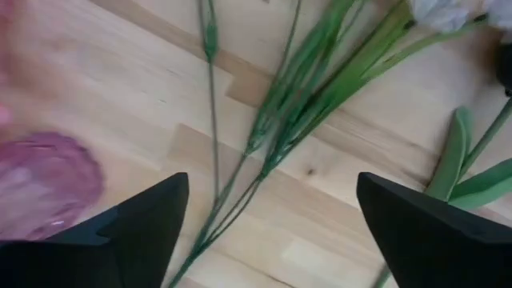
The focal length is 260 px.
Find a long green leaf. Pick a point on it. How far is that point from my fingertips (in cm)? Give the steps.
Where the fingertips would meet: pixel (279, 185), depth ≈ 10.9 cm
Long green leaf: pixel (488, 185), depth ≈ 15.1 cm
Forward = object depth - fingertip depth = 15.1 - 10.9 = 4.2 cm
Right of the fingertips ≈ 12.7 cm
Down from the fingertips ≈ 0.7 cm
Straight-line distance = √(forward² + right² + down²) = √(4.2² + 12.7² + 0.7²) = 13.4 cm
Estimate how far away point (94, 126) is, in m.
0.177
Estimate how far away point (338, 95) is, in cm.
14.8
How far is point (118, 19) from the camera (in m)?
0.149
